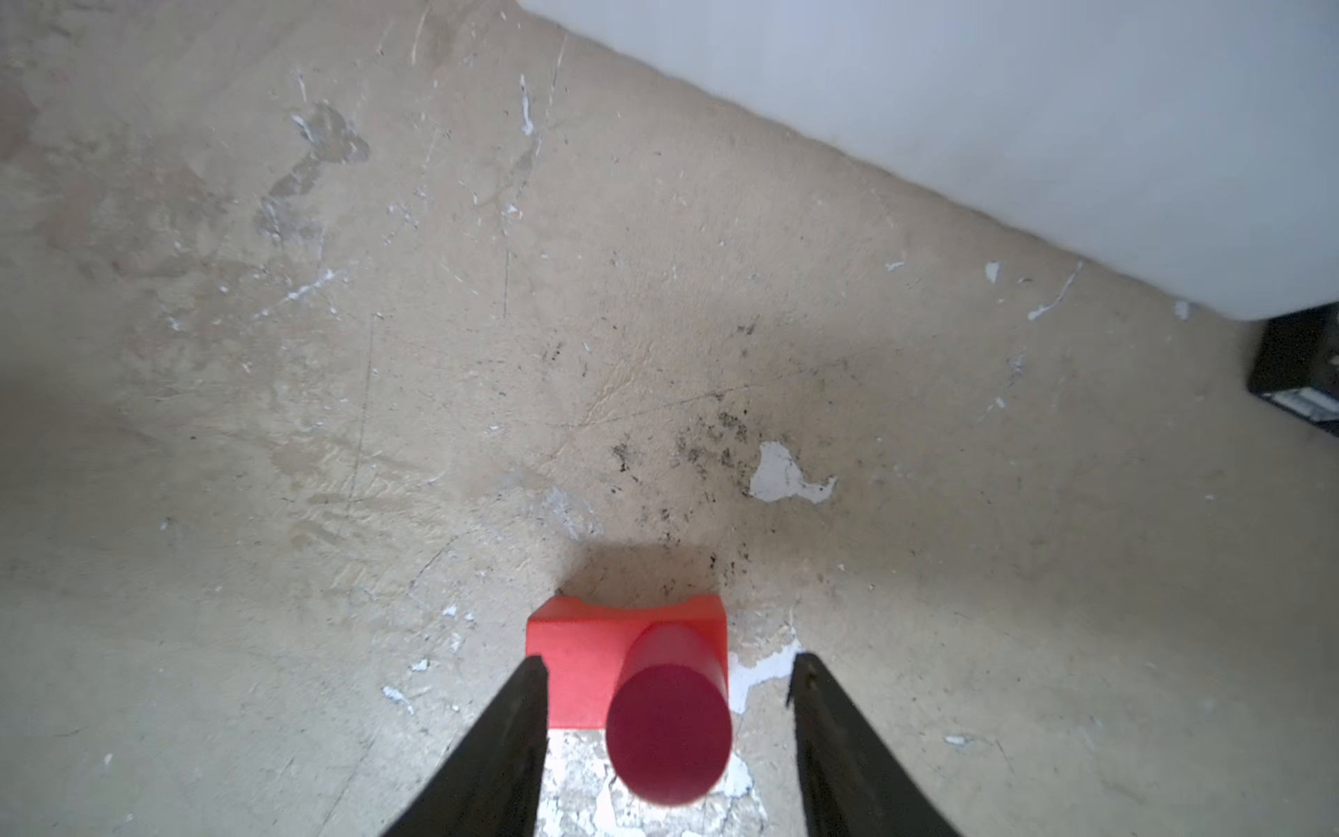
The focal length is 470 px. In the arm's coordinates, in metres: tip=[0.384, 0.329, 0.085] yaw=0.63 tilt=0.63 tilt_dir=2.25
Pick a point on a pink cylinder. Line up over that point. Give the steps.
Pink cylinder: at (668, 731)
Going straight down, the gripper lands at: (665, 652)
Error right in the image ≈ 0.001 m
Error up in the image ≈ -0.016 m
Image right, in the arm's axes = (cos(yaw), sin(yaw)) = (cos(0.63), sin(0.63)) = (0.808, 0.589)
Image up, in the arm's axes = (-sin(yaw), cos(yaw)) = (-0.589, 0.808)
Move = error right · image right + error up · image up = 0.001 · (0.808, 0.589) + (-0.016) · (-0.589, 0.808) = (0.010, -0.012) m
New position = tip + move = (0.384, 0.329) + (0.010, -0.012) = (0.394, 0.317) m
Distance to move = √(0.010² + (-0.012)²) = 0.016 m
Lined up already (within 0.02 m)? 0.016 < 0.02, so yes
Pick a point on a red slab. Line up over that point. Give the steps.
Red slab: at (579, 656)
Going straight down, the gripper lands at: (665, 652)
Error right in the image ≈ -0.026 m
Error up in the image ≈ -0.008 m
Image right, in the arm's axes = (cos(yaw), sin(yaw)) = (cos(0.63), sin(0.63)) = (0.808, 0.589)
Image up, in the arm's axes = (-sin(yaw), cos(yaw)) = (-0.589, 0.808)
Move = error right · image right + error up · image up = -0.026 · (0.808, 0.589) + (-0.008) · (-0.589, 0.808) = (-0.016, -0.022) m
New position = tip + move = (0.384, 0.329) + (-0.016, -0.022) = (0.368, 0.307) m
Distance to move = √((-0.016)² + (-0.022)²) = 0.027 m
Lined up already (within 0.02 m)? 0.027 ≥ 0.02, so no
